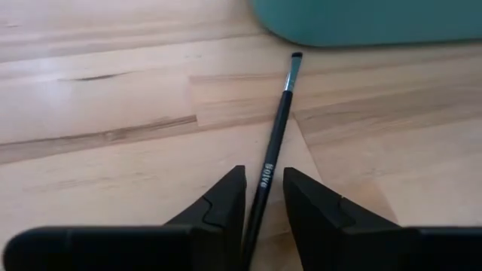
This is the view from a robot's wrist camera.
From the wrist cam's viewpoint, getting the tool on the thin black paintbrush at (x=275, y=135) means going up.
